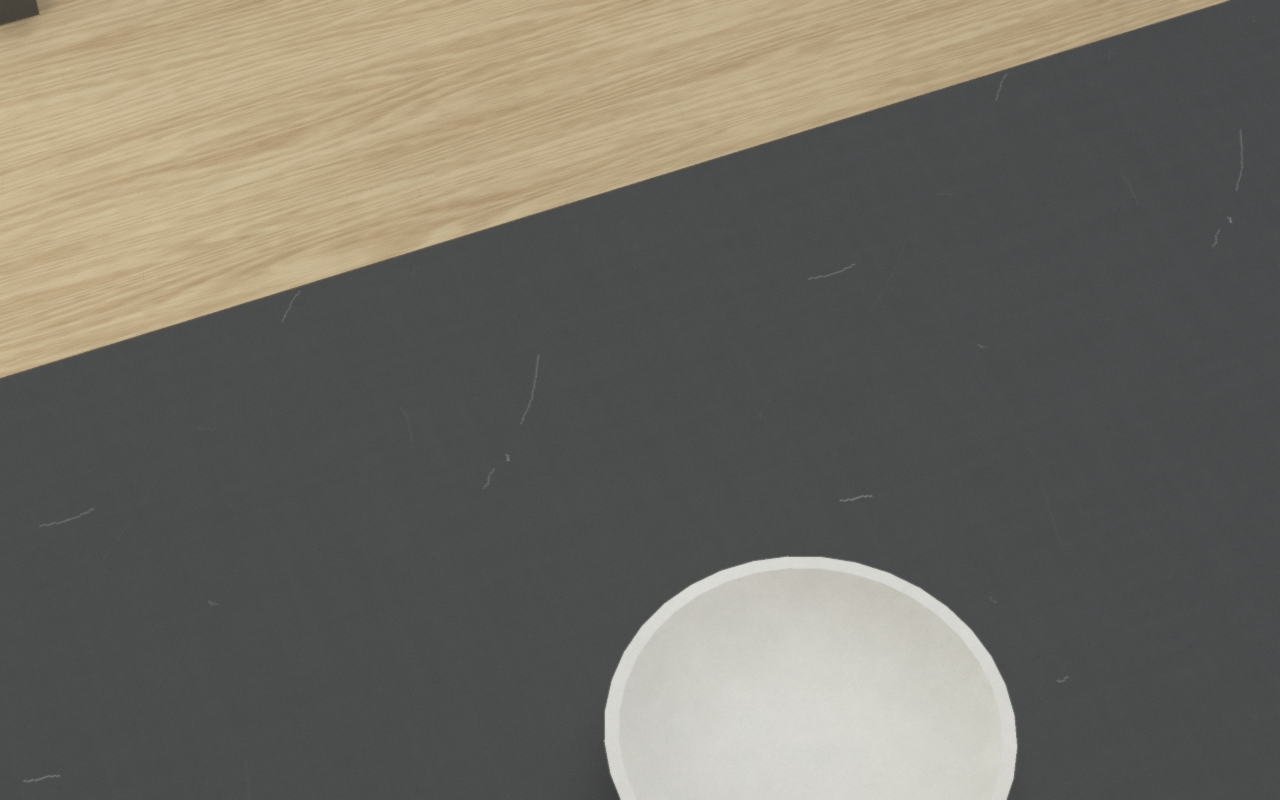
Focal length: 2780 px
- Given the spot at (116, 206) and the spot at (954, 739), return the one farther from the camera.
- The spot at (116, 206)
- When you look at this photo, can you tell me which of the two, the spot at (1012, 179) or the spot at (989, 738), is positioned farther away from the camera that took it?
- The spot at (1012, 179)
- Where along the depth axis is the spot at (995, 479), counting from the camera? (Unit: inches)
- Approximately 25.6 inches
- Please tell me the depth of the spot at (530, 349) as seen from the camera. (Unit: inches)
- Approximately 26.4 inches
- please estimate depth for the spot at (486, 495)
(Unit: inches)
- Approximately 25.4 inches
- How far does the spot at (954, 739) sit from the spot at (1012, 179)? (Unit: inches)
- Approximately 6.7 inches
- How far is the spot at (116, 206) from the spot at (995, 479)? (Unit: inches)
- Approximately 41.6 inches
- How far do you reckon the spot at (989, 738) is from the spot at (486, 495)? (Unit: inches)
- Approximately 5.2 inches
